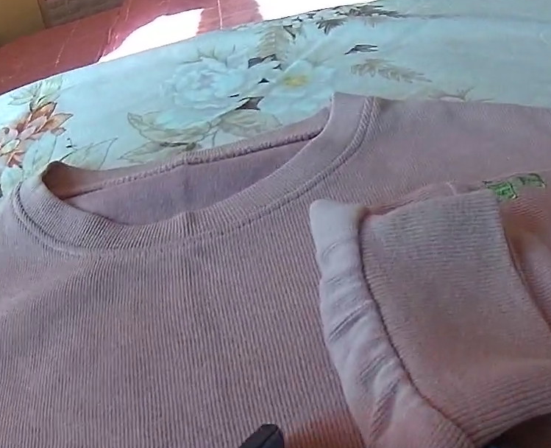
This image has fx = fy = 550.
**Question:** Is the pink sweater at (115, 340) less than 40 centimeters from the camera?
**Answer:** Yes.

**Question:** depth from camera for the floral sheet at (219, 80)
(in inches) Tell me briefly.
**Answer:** The estimated depth of the floral sheet at (219, 80) from the camera is 14.8 inches.

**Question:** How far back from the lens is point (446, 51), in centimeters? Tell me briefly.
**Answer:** The camera is separated from point (446, 51) by 35.6 centimeters.

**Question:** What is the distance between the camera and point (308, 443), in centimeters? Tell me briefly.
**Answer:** The camera sees point (308, 443) at a depth of 15.9 centimeters.

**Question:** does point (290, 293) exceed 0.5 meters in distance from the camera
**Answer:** No.

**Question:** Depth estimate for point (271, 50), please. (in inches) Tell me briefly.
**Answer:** Point (271, 50) appears at a camera distance of 15.7 inches.

